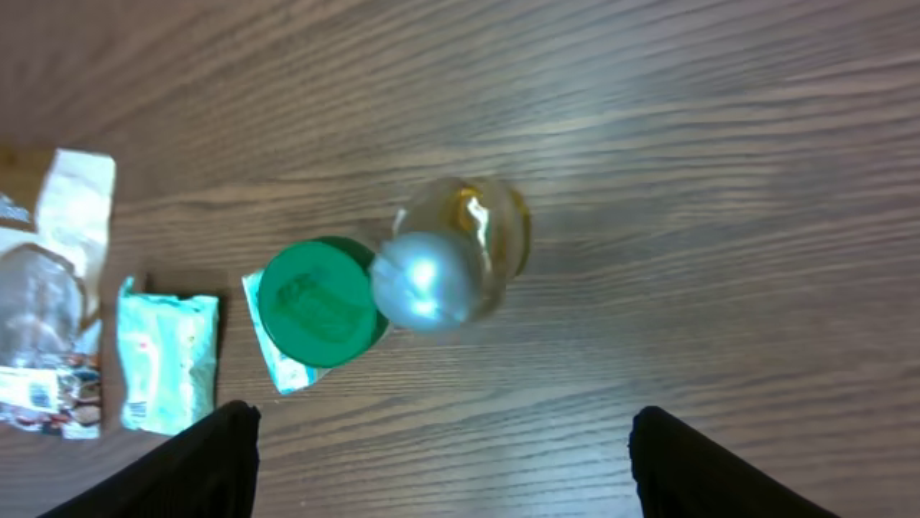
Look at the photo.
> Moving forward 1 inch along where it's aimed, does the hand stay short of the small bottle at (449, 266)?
yep
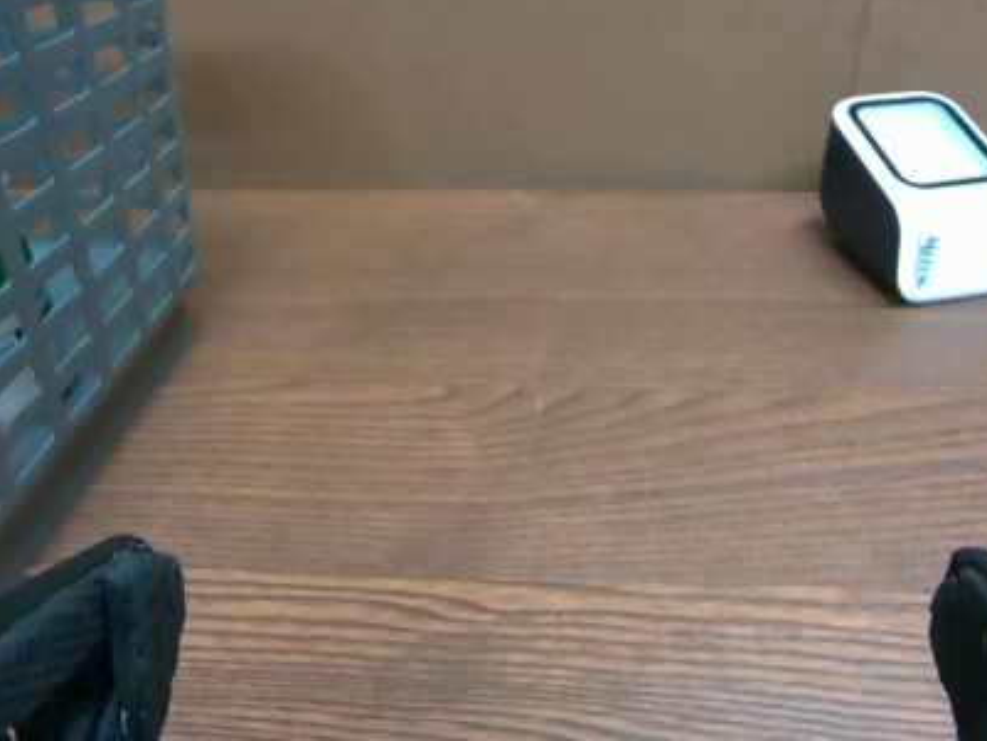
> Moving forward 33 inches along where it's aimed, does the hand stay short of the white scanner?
nope
